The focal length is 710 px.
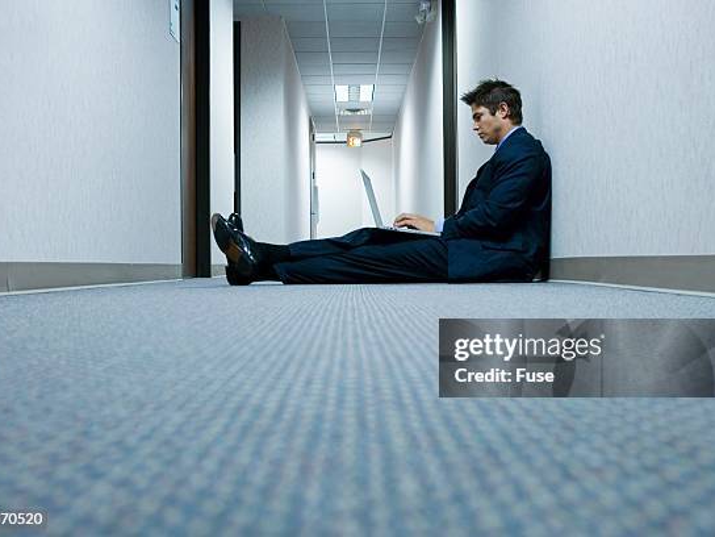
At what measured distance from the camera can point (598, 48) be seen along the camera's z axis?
7.59 feet

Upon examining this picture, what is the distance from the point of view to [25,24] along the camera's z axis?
2.13m

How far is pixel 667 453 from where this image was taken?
0.35 m

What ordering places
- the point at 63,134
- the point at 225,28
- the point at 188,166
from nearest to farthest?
the point at 63,134 < the point at 188,166 < the point at 225,28

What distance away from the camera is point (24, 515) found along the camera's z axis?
267 millimetres

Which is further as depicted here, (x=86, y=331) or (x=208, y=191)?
(x=208, y=191)

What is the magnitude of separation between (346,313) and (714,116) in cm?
99

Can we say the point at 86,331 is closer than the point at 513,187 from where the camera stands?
Yes

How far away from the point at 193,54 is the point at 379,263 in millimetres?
2440

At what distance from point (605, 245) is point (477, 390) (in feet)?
6.48

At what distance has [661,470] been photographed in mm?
322

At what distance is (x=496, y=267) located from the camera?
2581 millimetres

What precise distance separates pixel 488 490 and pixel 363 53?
7066 millimetres

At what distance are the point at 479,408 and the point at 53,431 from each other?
0.84 feet

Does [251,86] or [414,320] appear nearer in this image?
[414,320]

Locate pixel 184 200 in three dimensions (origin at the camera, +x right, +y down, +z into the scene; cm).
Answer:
(-100, -39, 411)

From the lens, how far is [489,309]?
1277mm

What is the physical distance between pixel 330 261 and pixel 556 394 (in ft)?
6.77

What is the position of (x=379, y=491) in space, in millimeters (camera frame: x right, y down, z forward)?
(9, 93, 296)

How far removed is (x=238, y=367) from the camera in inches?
25.1

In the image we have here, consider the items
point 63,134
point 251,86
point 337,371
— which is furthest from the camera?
point 251,86

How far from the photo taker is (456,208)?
502cm

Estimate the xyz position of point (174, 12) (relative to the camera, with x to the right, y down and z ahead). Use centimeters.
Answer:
(-100, -140, 388)
